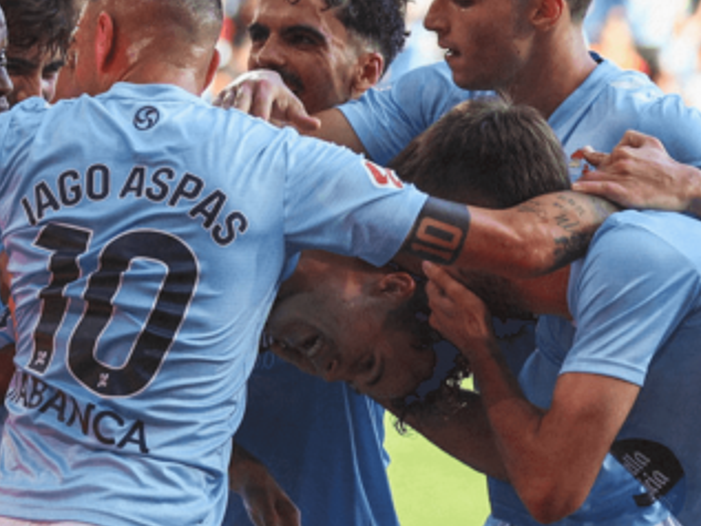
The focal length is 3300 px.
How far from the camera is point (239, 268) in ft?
20.2

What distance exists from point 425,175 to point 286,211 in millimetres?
738

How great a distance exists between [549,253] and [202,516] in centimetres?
85

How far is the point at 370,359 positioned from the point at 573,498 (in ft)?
2.76

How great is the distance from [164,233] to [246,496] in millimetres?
1608

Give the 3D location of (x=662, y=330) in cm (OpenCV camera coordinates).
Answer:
(58, 13, 616)

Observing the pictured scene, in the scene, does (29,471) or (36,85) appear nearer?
(29,471)

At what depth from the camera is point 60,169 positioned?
6.20 m

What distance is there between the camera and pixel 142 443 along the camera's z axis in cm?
604

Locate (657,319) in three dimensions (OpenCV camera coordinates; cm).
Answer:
(57, 11, 616)

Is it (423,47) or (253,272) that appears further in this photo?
(423,47)

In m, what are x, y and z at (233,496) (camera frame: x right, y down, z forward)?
(-0.29, 0.58, 8.17)

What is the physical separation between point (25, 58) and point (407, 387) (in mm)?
2735

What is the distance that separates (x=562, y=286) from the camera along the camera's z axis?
6.65 meters

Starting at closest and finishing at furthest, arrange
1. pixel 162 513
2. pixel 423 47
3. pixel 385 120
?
pixel 162 513 < pixel 385 120 < pixel 423 47

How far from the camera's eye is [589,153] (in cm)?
677

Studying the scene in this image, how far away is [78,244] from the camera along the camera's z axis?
20.2 feet

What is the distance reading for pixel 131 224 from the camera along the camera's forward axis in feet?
20.0

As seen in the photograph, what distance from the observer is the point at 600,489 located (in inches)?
309

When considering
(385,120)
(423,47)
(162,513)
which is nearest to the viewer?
(162,513)

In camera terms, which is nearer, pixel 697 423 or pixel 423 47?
pixel 697 423

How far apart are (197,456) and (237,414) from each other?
266 millimetres

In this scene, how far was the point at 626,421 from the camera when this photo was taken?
22.2ft
